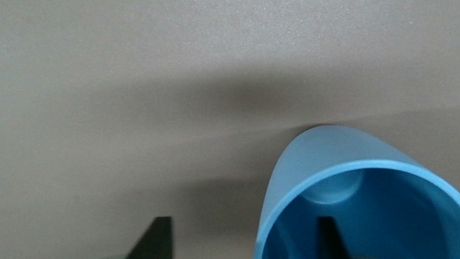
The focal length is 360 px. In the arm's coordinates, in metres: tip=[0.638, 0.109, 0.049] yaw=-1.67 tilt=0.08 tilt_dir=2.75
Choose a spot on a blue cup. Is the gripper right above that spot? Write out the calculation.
Blue cup: pixel (373, 222)
Where the gripper would land: (252, 181)
Error right in the picture ≈ 0.070 m
Error up in the picture ≈ -0.014 m
Picture right, in the arm's axes = (cos(yaw), sin(yaw)) = (cos(-1.67), sin(-1.67)) = (-0.099, -0.995)
Picture up, in the arm's axes = (-sin(yaw), cos(yaw)) = (0.995, -0.099)
Move = error right × picture right + error up × picture up = 0.070 × (-0.099, -0.995) + (-0.014) × (0.995, -0.099) = (-0.021, -0.068) m
Goal = tip + move = (0.638, 0.109) + (-0.021, -0.068) = (0.617, 0.041) m
Distance to move = √((-0.021)² + (-0.068)²) = 0.071 m
Lined up (within 0.02 m)? 0.071 ≥ 0.02, so no
